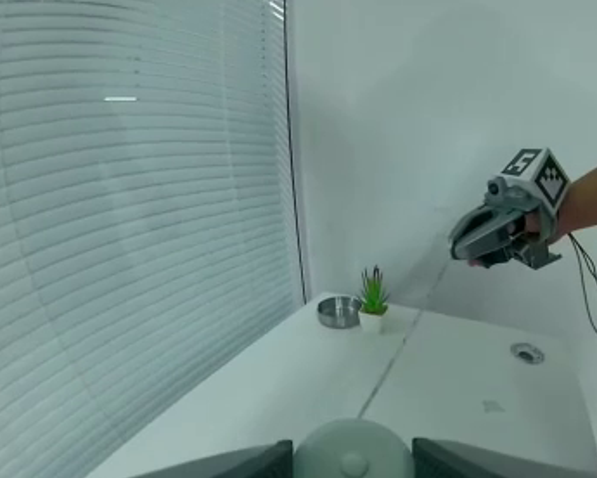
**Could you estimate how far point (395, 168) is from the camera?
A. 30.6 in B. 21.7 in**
A

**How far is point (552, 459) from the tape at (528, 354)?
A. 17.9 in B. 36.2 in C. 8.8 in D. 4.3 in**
C

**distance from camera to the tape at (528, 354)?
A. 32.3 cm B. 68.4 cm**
A

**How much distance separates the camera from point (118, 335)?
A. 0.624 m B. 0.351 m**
B

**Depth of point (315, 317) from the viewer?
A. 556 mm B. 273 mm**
A

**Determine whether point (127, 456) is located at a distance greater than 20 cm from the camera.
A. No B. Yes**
B

